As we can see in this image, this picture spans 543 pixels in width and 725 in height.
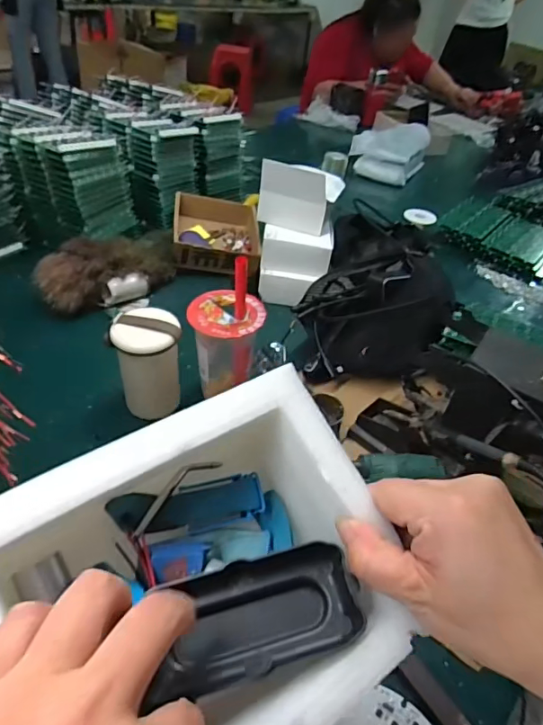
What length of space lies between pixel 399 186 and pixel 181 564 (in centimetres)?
125.2

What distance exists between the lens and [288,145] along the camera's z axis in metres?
1.797

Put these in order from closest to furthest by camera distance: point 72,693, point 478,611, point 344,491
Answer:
point 72,693 → point 478,611 → point 344,491

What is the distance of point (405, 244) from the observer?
0.833m

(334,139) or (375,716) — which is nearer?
(375,716)

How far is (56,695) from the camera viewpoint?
155 millimetres

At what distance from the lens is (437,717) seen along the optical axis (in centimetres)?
40.8

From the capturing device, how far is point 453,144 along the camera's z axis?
1734 mm

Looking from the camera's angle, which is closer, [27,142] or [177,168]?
[27,142]

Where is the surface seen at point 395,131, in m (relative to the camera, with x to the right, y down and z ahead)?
(0.329, -0.614, 1.334)

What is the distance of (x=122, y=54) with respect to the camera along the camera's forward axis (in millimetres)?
2429

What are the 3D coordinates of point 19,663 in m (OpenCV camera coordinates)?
(-0.083, 0.099, 0.165)

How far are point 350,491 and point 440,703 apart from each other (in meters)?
0.274

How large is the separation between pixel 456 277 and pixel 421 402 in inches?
16.82

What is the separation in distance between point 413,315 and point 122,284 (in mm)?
434

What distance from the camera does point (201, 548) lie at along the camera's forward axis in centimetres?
29.1

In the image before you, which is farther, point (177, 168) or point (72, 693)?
point (177, 168)

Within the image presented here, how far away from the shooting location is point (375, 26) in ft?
6.265

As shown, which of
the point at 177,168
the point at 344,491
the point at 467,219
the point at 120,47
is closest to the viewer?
the point at 344,491

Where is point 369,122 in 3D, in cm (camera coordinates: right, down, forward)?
(33.3, -81.7, 171.0)

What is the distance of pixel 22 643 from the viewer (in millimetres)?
172

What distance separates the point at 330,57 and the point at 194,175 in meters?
1.456

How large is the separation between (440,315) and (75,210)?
0.580 metres
